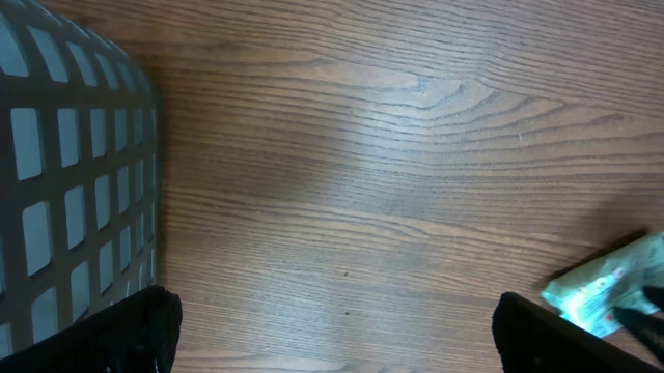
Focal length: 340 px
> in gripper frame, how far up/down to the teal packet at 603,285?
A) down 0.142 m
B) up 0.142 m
A) down 0.142 m
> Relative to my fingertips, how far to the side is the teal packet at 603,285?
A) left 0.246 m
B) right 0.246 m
B) right 0.246 m
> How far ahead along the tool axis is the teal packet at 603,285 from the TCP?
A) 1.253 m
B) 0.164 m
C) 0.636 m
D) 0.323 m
B) 0.164 m
